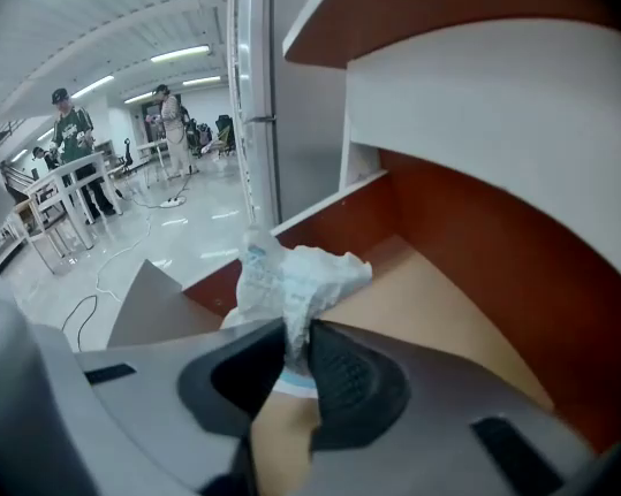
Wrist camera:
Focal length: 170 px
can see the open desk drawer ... Yes
